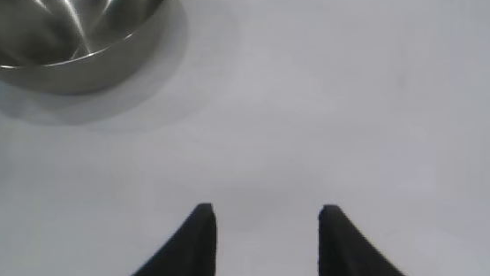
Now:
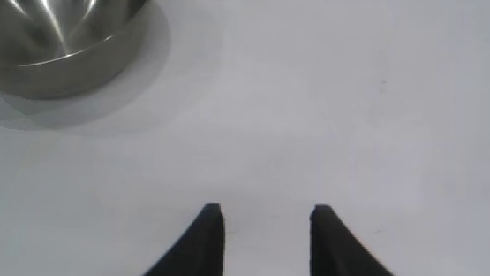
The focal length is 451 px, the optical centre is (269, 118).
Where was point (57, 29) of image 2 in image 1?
[77, 22]
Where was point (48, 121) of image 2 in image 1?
[69, 116]
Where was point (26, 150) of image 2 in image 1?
[48, 146]
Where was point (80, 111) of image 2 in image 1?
[100, 107]
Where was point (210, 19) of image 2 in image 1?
[229, 13]
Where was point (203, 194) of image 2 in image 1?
[221, 192]
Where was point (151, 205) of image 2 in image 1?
[169, 203]
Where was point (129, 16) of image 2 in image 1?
[148, 10]
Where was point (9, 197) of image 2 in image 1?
[32, 193]
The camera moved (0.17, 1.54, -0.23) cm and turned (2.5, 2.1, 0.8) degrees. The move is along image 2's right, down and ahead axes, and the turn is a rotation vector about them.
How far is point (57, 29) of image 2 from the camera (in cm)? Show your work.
Same point in image 1: (77, 22)
Lens distortion: small
Without the rotation = (77, 22) rotated by (-2.5, -2.1, -0.8) degrees = (58, 44)
Parallax in y = 44 - 29 = 15 px
Pixels from centre = 44 - 118 = -74 px
Depth = (focal length · move down - pixels from centre · move ahead) / parallax = (451 · 1.54 - (-74) · (-0.23)) / 15 = (694.54 - 17.02) / 15 = 677.52 / 15 = 45.2 cm
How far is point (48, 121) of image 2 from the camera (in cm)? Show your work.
Same point in image 1: (69, 116)
Lens distortion: small
Without the rotation = (69, 116) rotated by (-2.5, -2.1, -0.8) degrees = (49, 139)
Parallax in y = 139 - 121 = 18 px
Pixels from centre = 139 - 118 = 21 px
Depth = (focal length · move down - pixels from centre · move ahead) / parallax = (451 · 1.54 - 21 · (-0.23)) / 18 = (694.54 - (-4.83)) / 18 = 699.37 / 18 = 38.9 cm
